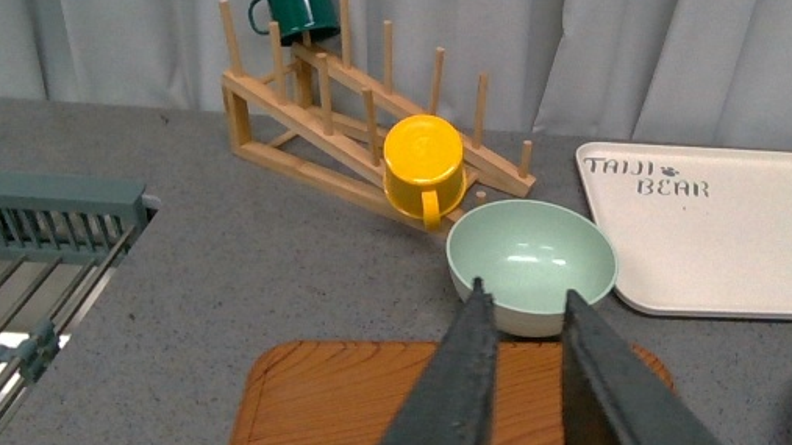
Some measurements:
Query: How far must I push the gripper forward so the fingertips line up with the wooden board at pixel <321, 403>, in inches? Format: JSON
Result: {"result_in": 8.5}
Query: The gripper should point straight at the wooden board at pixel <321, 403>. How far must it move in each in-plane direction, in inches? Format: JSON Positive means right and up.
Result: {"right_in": -4.1, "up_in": -10.4}
